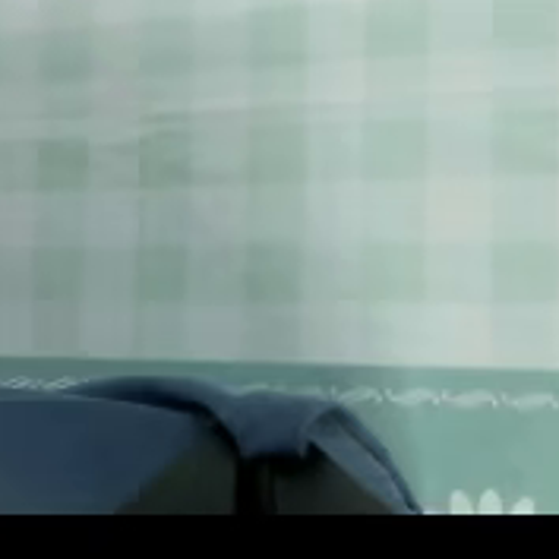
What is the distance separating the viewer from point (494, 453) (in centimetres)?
45.0

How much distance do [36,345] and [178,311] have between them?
110 millimetres

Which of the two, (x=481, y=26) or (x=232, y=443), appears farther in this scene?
(x=481, y=26)

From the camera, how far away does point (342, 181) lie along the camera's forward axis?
0.486 meters

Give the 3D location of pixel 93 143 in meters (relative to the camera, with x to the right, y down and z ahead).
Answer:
(-0.135, -0.099, 0.521)

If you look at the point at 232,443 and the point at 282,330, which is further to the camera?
the point at 282,330

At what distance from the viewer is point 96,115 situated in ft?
1.714

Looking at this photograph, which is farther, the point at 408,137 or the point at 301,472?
the point at 408,137

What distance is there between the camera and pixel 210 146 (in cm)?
50.5

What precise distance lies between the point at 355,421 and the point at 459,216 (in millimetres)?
148

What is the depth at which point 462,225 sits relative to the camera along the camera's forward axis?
0.468 metres

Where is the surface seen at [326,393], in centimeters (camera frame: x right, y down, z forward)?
(3.1, 7.4, 47.3)

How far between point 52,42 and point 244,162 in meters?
0.177

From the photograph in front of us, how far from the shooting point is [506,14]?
478 mm

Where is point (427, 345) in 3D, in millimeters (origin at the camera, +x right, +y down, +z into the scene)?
(94, 42, 464)

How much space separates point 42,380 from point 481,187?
32.9cm

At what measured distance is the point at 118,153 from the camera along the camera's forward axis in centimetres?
51.7

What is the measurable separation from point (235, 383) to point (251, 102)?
194mm

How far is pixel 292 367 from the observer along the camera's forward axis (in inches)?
18.87

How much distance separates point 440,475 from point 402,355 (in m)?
0.077

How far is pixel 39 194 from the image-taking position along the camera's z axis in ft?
1.720
